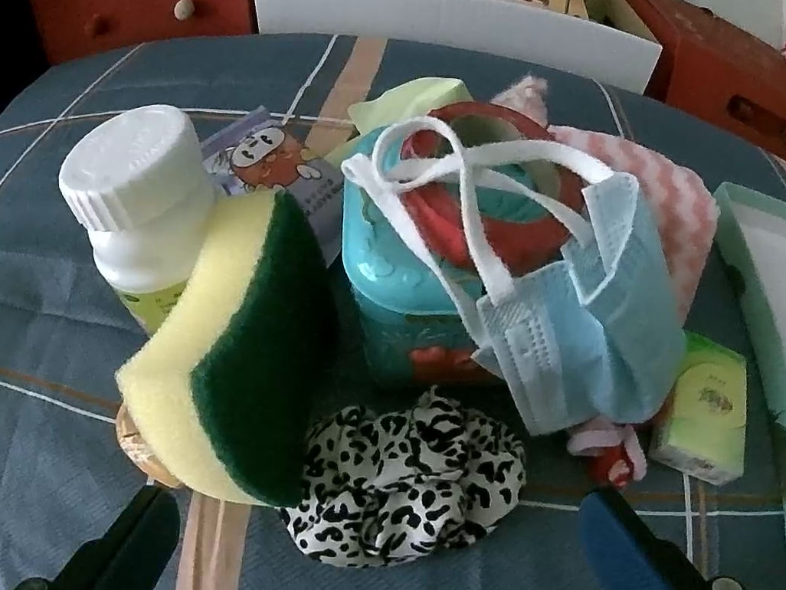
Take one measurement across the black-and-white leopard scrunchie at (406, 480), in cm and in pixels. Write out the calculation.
Real span ≈ 5.3 cm
Edge pixels: (388, 412), (417, 558)
Span in pixels = √((417 − 388)² + (558 − 412)²) = 149 px
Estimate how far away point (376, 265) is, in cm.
13.2
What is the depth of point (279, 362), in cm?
14.6
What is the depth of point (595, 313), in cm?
10.1
